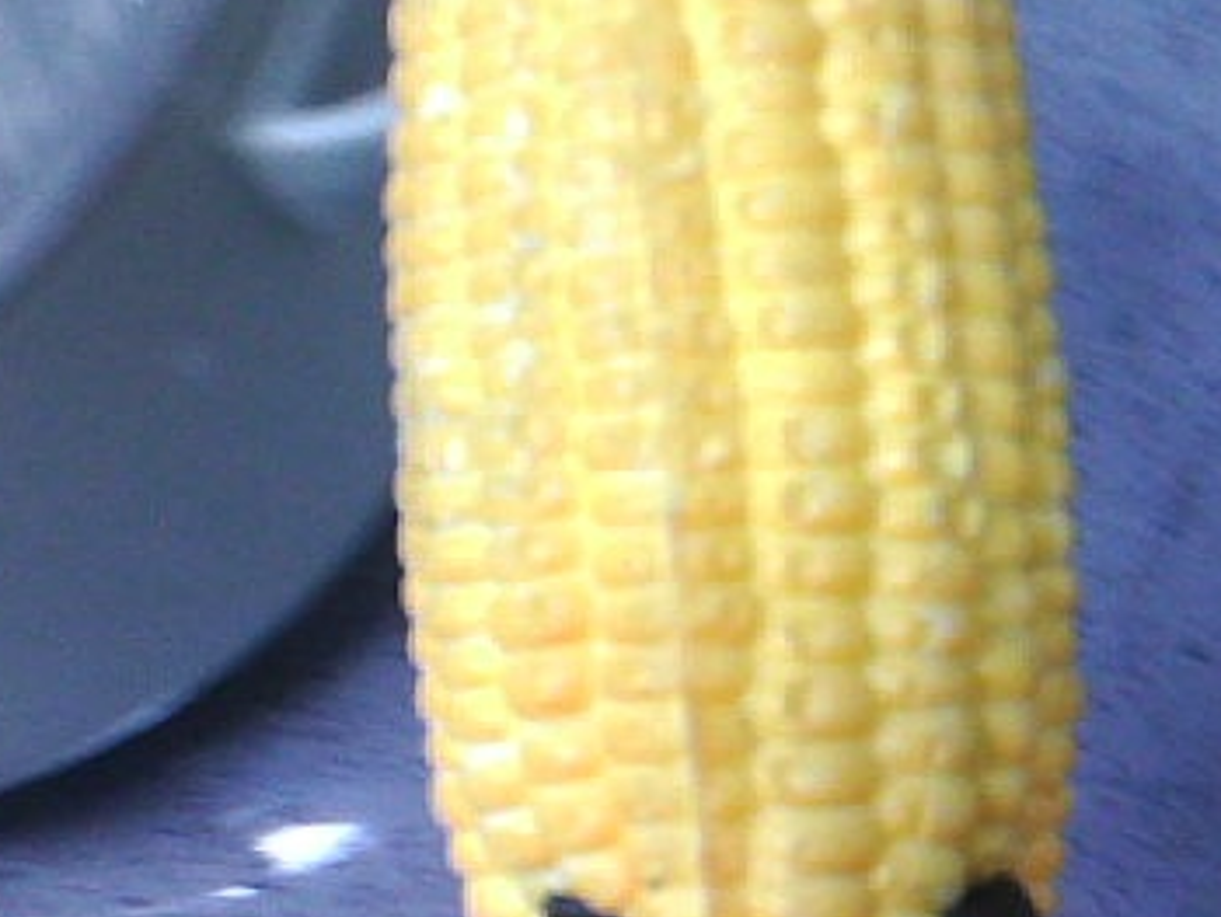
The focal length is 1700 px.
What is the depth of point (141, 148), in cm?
20.5
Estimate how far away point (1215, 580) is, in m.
0.318
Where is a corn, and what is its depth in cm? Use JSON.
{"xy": [734, 486], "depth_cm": 10.5}
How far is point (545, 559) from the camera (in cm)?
10.7
